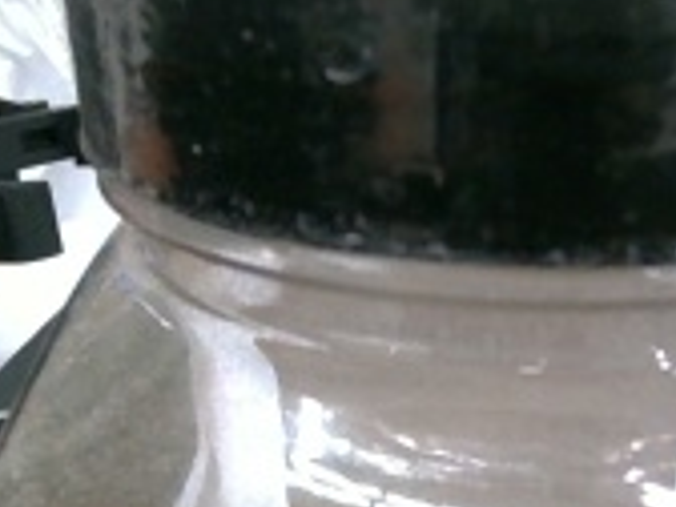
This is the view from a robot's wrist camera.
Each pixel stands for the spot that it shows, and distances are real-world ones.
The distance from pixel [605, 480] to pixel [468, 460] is nine millimetres.
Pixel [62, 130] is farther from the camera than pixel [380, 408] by two hundred eighty-eight millimetres.
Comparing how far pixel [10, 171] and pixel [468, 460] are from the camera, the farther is pixel [10, 171].
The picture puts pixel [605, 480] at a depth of fifty-five millimetres.
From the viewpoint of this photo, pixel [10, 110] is three hundred fifty-five millimetres away.
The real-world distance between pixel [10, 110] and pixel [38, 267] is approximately one hundred fifty-seven millimetres.
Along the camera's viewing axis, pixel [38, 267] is four hundred ninety-three millimetres out.
